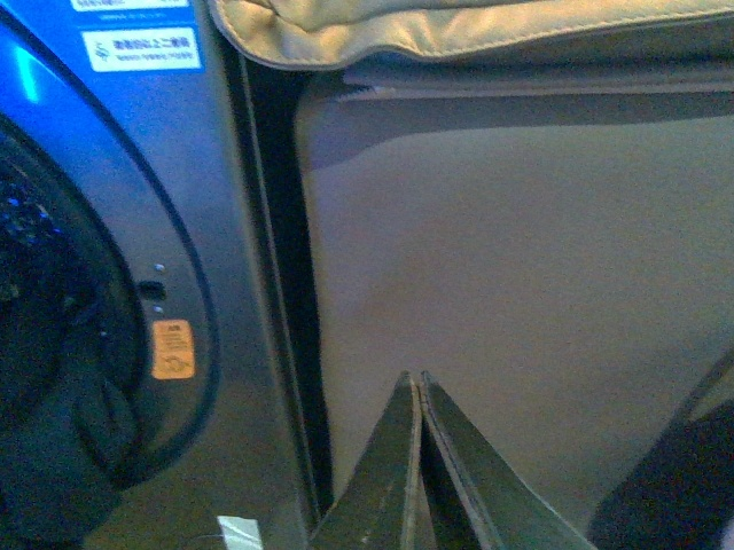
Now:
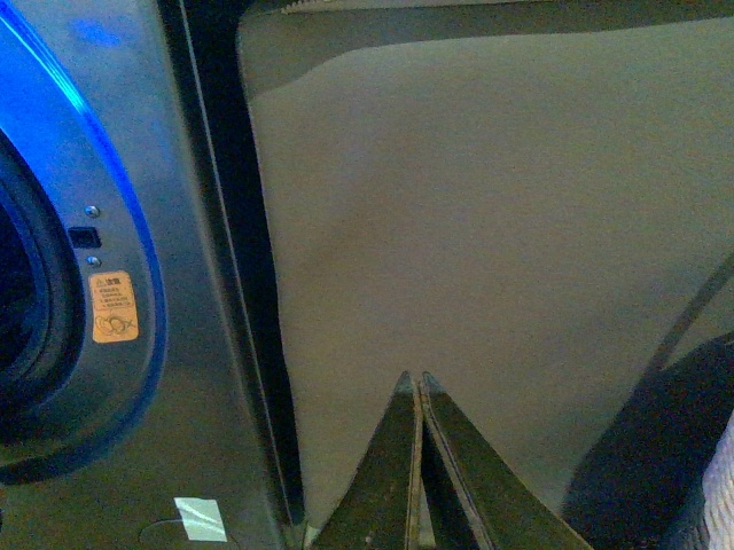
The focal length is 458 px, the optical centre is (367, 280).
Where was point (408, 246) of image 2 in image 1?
[442, 304]
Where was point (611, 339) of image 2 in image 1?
[632, 393]
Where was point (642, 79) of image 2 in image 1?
[665, 167]
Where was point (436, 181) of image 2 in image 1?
[470, 249]
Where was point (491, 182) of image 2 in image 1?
[521, 252]
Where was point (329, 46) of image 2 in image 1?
[376, 133]
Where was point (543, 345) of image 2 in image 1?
[566, 395]
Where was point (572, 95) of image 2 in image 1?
[599, 179]
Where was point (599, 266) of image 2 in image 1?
[621, 327]
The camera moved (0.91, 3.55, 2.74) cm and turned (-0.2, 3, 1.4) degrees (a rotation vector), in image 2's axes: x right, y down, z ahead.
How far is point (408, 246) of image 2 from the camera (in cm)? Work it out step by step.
In image 1: (442, 304)
Lens distortion: small
With the camera's turn undone = (442, 304) rotated by (0.2, -3, -1.4) degrees = (418, 301)
Disparity in y = 301 - 246 = 55 px
Pixels from centre = 301 - 280 = 21 px
Depth = (focal length · move down - pixels from centre · move ahead) / disparity = (458 · 3.55 - 21 · 2.74) / 55 = (1625.9 - 57.54) / 55 = 1568.36 / 55 = 28.5 cm
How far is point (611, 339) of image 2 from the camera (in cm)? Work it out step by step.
In image 1: (632, 393)
Lens distortion: small
With the camera's turn undone = (632, 393) rotated by (0.2, -3, -1.4) degrees = (603, 382)
Disparity in y = 382 - 339 = 43 px
Pixels from centre = 382 - 280 = 102 px
Depth = (focal length · move down - pixels from centre · move ahead) / disparity = (458 · 3.55 - 102 · 2.74) / 43 = (1625.9 - 279.48) / 43 = 1346.42 / 43 = 31.3 cm
